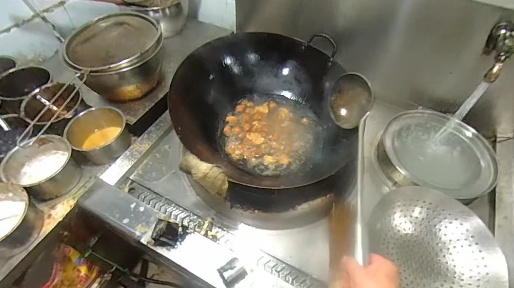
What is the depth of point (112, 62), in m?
0.86
